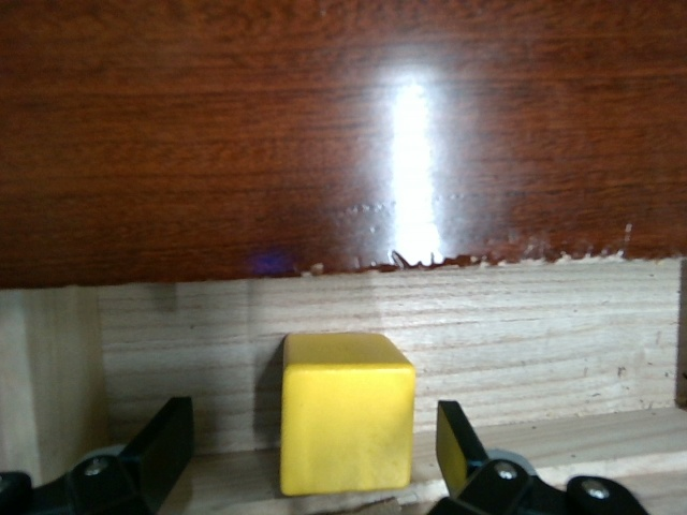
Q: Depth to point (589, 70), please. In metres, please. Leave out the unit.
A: 0.116
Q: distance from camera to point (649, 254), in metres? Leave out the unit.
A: 0.122
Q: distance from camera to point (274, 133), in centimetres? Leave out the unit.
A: 10.5
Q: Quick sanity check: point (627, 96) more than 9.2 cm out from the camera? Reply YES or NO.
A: YES
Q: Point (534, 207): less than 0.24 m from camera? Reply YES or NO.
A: YES
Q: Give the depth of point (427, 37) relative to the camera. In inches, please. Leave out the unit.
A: 4.3
